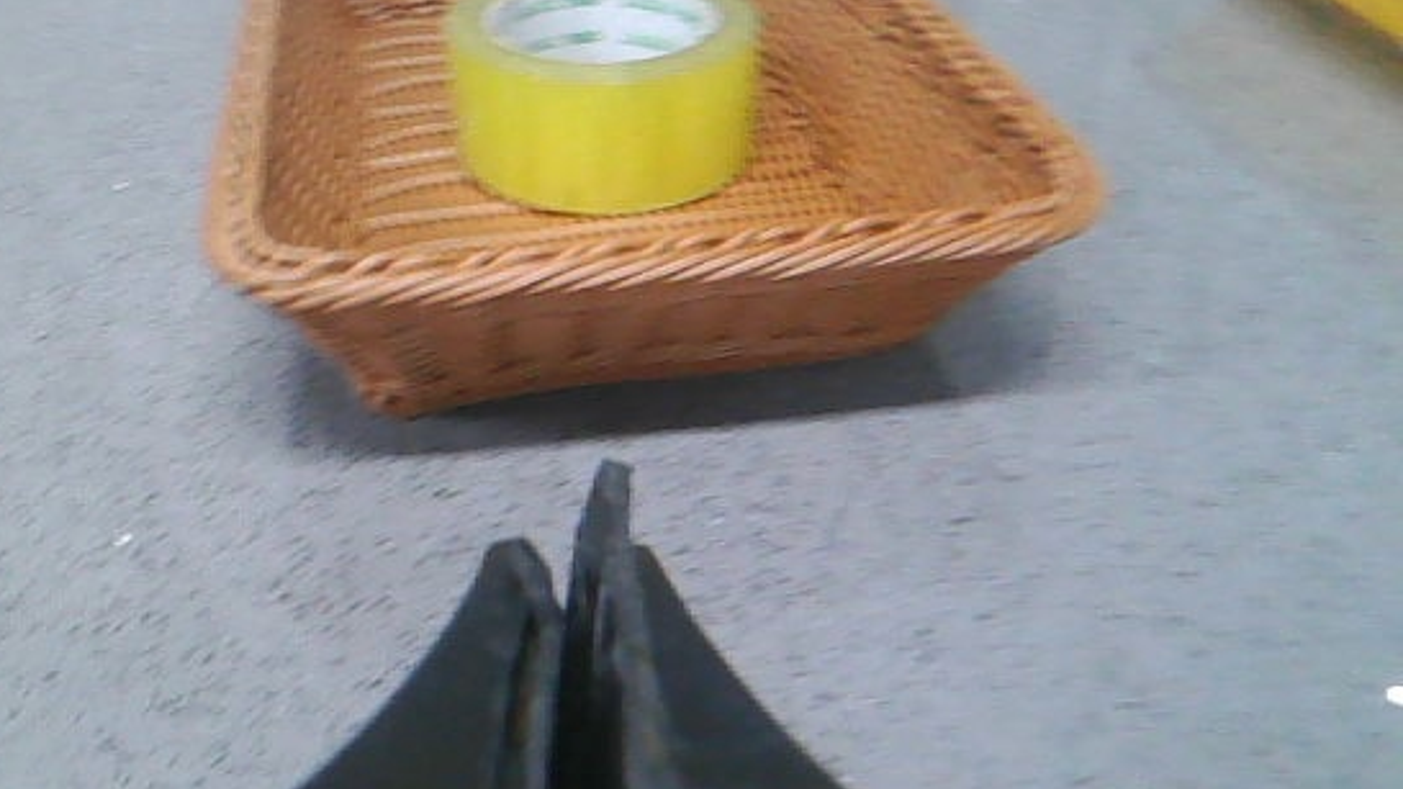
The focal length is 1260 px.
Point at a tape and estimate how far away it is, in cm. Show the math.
Location: (607, 75)
Opposite edges: (453, 89), (754, 89)
Size in pixels = 754 − 453 = 301 px
True size ≈ 10.2 cm
Depth = focal length × true size ÷ size in pixels = 1260 × 10.2 ÷ 301 = 42.7 cm
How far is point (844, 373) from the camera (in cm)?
37.6
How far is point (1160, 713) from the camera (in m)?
0.28
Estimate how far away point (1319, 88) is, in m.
0.52
